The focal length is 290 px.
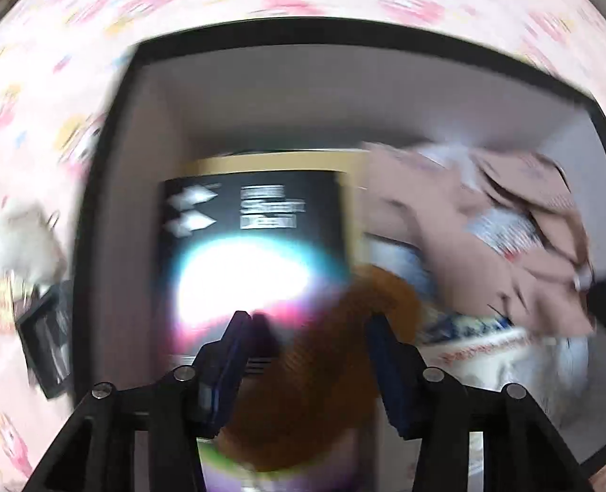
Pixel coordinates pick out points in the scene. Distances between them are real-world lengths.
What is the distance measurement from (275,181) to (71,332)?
129mm

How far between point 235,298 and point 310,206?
63 millimetres

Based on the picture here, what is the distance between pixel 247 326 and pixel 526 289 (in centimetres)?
15.8

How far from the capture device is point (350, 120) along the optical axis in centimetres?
17.5

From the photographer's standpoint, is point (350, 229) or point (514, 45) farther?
point (514, 45)

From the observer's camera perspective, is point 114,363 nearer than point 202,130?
Yes

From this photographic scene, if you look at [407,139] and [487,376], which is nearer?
[487,376]

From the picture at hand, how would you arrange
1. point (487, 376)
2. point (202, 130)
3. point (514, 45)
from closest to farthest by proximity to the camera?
point (487, 376) < point (202, 130) < point (514, 45)

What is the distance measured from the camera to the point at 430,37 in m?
0.112

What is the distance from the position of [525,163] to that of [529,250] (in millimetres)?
75

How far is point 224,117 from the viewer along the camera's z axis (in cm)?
17.0

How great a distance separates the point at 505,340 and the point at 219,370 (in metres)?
0.164

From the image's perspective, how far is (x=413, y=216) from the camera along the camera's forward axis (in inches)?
5.82

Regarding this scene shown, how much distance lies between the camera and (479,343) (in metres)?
0.142

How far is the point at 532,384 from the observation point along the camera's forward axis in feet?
0.429

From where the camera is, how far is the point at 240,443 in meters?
0.123

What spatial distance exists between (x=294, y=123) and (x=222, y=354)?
0.487 feet

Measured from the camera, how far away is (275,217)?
6.13 inches

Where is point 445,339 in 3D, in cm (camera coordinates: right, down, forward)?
(8.0, 5.2, 14.4)

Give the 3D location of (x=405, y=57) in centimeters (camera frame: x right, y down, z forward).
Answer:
(5.5, -10.2, 12.6)

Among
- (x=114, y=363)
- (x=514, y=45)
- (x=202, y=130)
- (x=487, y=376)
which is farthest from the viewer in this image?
(x=514, y=45)

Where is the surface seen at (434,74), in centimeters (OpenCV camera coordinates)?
(7.6, -9.9, 13.4)

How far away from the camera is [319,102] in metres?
0.161
